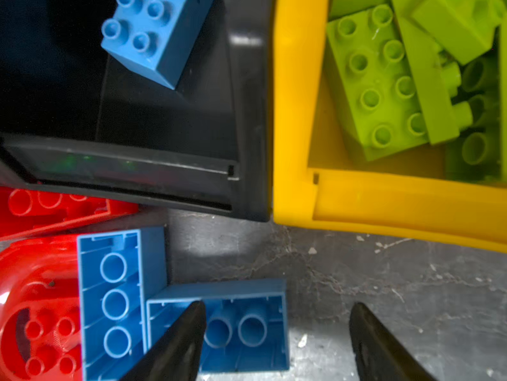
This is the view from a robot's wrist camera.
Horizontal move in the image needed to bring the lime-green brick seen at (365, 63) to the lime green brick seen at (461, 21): right.
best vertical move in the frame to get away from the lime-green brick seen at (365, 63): down
